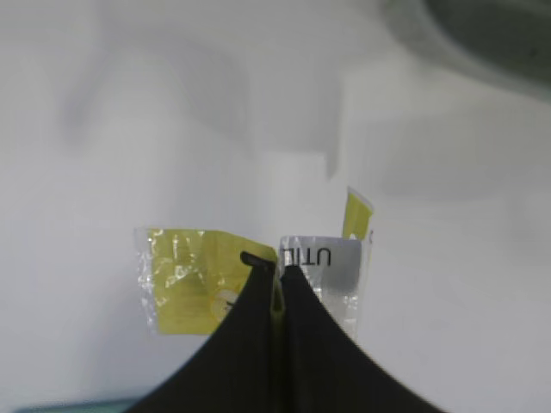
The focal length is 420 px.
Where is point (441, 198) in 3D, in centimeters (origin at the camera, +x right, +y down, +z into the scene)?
(8.3, 0.4, 21.5)

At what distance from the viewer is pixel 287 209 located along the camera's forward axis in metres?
0.219

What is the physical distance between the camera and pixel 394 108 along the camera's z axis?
0.203 meters

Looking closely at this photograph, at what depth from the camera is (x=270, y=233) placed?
0.730 ft

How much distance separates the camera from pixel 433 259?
0.735 feet

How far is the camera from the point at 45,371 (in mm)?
249

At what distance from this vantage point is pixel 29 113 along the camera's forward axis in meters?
0.208

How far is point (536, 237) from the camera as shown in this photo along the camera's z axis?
219 mm

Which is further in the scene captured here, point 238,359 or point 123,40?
point 123,40

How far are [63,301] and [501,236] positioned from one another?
0.780 feet

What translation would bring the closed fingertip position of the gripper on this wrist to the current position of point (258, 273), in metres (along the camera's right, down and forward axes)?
(-0.004, -0.004, -0.011)

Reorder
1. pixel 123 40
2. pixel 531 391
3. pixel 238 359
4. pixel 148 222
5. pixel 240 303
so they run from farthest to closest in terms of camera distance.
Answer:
pixel 531 391, pixel 148 222, pixel 123 40, pixel 240 303, pixel 238 359

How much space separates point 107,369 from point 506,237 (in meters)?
0.233

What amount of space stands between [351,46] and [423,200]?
8.5 cm

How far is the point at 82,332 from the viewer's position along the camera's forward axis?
0.791 ft

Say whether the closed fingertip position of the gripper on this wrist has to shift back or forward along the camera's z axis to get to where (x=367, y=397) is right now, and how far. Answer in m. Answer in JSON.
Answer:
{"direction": "back", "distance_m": 0.059}

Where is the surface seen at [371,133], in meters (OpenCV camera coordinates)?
(0.046, -0.028, 0.207)

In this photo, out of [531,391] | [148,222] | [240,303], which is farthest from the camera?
[531,391]

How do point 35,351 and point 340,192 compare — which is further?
point 35,351

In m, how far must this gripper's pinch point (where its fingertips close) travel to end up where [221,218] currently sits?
0.104

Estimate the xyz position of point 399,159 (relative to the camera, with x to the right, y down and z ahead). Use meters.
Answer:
(0.060, -0.015, 0.210)

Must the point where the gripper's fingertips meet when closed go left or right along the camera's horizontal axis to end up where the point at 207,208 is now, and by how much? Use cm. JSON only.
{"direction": "left", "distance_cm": 3.5}

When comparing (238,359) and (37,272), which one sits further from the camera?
(37,272)

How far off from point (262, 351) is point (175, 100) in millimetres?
154

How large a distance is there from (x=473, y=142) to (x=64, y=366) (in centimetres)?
25.6

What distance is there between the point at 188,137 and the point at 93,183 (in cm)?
5.5

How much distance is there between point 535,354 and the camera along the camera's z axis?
237mm
